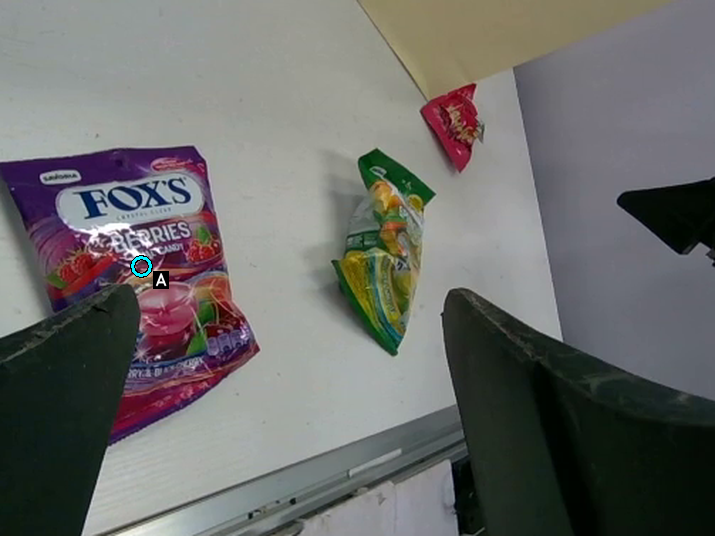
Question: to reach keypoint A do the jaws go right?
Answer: no

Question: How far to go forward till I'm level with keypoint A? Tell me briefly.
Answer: Keypoint A is 116 mm ahead.

